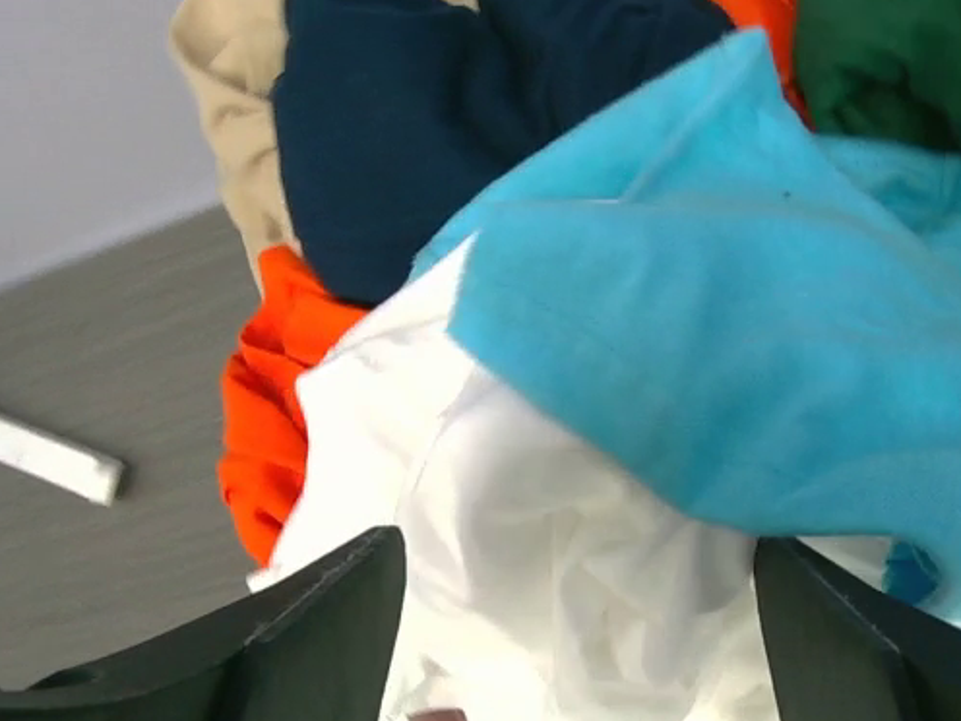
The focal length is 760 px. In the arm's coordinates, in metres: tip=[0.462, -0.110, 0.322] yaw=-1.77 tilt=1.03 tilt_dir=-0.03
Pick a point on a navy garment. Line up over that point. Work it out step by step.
Navy garment: pixel (413, 97)
Where the gripper would land: (603, 544)
Error right in the picture ≈ -0.071 m
Error up in the picture ≈ 0.142 m
Picture right, in the arm's axes = (cos(yaw), sin(yaw)) = (cos(-1.77), sin(-1.77)) = (-0.198, -0.980)
Picture up, in the arm's axes = (-sin(yaw), cos(yaw)) = (0.980, -0.198)
Move = error right × picture right + error up × picture up = -0.071 × (-0.198, -0.980) + 0.142 × (0.980, -0.198) = (0.153, 0.041) m
New position = tip + move = (0.462, -0.110) + (0.153, 0.041) = (0.615, -0.069) m
Length of the move = √(0.153² + 0.041²) = 0.158 m
Lined up already (within 0.02 m)? 0.158 ≥ 0.02, so no
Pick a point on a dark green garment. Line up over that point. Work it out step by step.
Dark green garment: pixel (942, 68)
Where the gripper would land: (603, 544)
Error right in the picture ≈ 0.095 m
Error up in the picture ≈ 0.162 m
Picture right, in the arm's axes = (cos(yaw), sin(yaw)) = (cos(-1.77), sin(-1.77)) = (-0.198, -0.980)
Picture up, in the arm's axes = (-sin(yaw), cos(yaw)) = (0.980, -0.198)
Move = error right × picture right + error up × picture up = 0.095 × (-0.198, -0.980) + 0.162 × (0.980, -0.198) = (0.140, -0.125) m
New position = tip + move = (0.462, -0.110) + (0.140, -0.125) = (0.602, -0.235) m
Length of the move = √(0.140² + (-0.125)²) = 0.188 m
Lined up already (within 0.02 m)? 0.188 ≥ 0.02, so no
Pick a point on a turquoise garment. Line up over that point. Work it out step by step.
Turquoise garment: pixel (822, 336)
Where the gripper would land: (603, 544)
Error right in the picture ≈ 0.048 m
Error up in the picture ≈ 0.043 m
Picture right, in the arm's axes = (cos(yaw), sin(yaw)) = (cos(-1.77), sin(-1.77)) = (-0.198, -0.980)
Picture up, in the arm's axes = (-sin(yaw), cos(yaw)) = (0.980, -0.198)
Move = error right × picture right + error up × picture up = 0.048 × (-0.198, -0.980) + 0.043 × (0.980, -0.198) = (0.033, -0.056) m
New position = tip + move = (0.462, -0.110) + (0.033, -0.056) = (0.495, -0.166) m
Length of the move = √(0.033² + (-0.056)²) = 0.065 m
Lined up already (within 0.02 m)? 0.065 ≥ 0.02, so no
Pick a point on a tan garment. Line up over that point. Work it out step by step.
Tan garment: pixel (227, 30)
Where the gripper would land: (603, 544)
Error right in the picture ≈ -0.160 m
Error up in the picture ≈ 0.192 m
Picture right, in the arm's axes = (cos(yaw), sin(yaw)) = (cos(-1.77), sin(-1.77)) = (-0.198, -0.980)
Picture up, in the arm's axes = (-sin(yaw), cos(yaw)) = (0.980, -0.198)
Move = error right × picture right + error up × picture up = -0.160 × (-0.198, -0.980) + 0.192 × (0.980, -0.198) = (0.220, 0.119) m
New position = tip + move = (0.462, -0.110) + (0.220, 0.119) = (0.682, 0.009) m
Length of the move = √(0.220² + 0.119²) = 0.250 m
Lined up already (within 0.02 m)? 0.250 ≥ 0.02, so no
